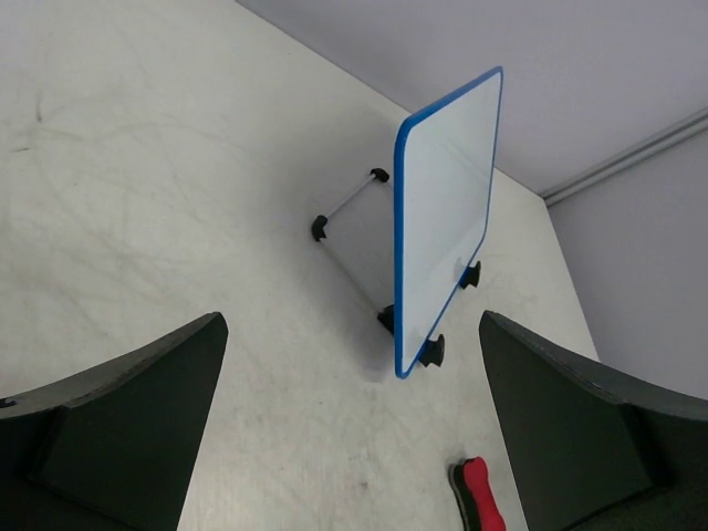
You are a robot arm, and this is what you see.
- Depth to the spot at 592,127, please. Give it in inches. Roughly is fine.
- 30 in, roughly.
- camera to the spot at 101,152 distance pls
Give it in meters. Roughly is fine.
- 0.28 m, roughly.
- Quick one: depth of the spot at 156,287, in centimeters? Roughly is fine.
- About 28 cm from the camera.
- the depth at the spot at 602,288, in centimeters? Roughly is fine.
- Somewhere near 83 cm.
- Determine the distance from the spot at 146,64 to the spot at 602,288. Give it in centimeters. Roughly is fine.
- Roughly 83 cm.
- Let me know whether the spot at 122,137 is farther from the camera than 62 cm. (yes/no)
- No
